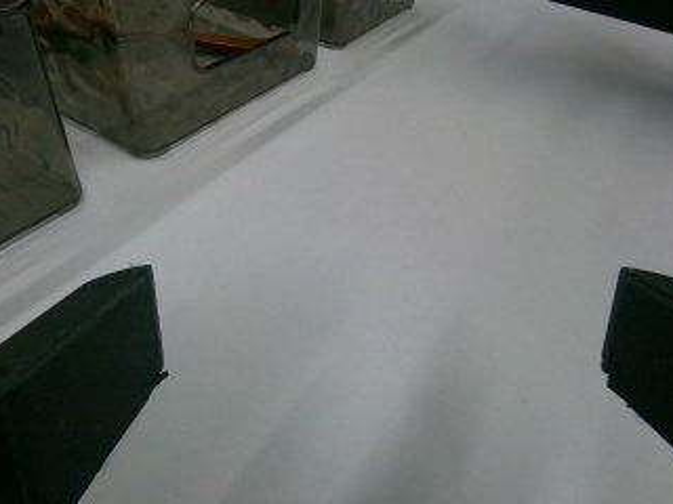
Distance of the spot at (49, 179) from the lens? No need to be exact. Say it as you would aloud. One hundred seventy-four millimetres
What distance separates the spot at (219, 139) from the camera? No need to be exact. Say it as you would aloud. Two hundred thirty-eight millimetres
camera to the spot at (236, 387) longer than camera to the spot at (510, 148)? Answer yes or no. No
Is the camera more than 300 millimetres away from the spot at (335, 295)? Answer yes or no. No
